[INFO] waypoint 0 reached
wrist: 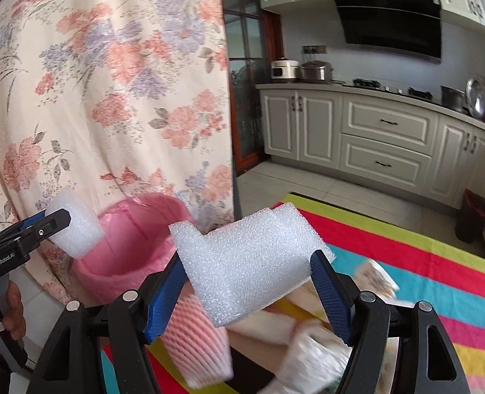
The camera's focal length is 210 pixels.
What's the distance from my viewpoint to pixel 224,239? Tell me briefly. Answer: 11.8 cm from the camera.
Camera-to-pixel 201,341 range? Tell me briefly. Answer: I'd estimate 18.6 cm.
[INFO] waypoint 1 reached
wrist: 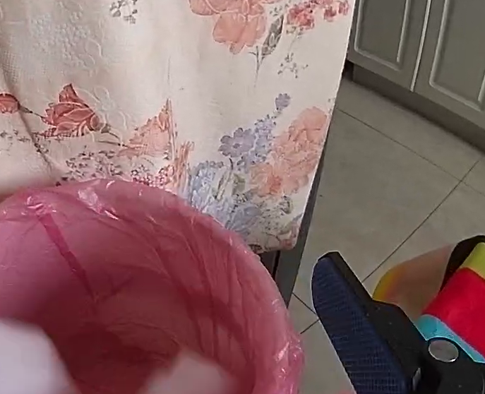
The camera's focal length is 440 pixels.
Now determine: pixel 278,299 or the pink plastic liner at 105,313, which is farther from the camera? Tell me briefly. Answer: I'd go with the pink plastic liner at 105,313.
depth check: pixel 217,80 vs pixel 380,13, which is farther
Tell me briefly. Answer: pixel 380,13
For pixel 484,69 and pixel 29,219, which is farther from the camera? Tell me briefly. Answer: That's pixel 484,69.
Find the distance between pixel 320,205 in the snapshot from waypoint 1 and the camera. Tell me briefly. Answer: 131.7 cm, roughly.
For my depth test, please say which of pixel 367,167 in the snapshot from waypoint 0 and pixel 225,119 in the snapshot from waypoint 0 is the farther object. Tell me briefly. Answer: pixel 367,167 in the snapshot from waypoint 0
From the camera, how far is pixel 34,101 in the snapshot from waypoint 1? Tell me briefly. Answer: The depth is 26.8 cm.
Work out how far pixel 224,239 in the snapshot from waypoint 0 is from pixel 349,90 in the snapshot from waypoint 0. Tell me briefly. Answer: roughly 157.1 cm
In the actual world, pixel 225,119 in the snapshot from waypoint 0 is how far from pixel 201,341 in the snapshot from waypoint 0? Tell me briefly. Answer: It's about 57.4 cm.
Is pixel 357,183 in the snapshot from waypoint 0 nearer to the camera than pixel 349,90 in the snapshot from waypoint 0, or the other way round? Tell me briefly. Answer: That's pixel 349,90 in the snapshot from waypoint 0.
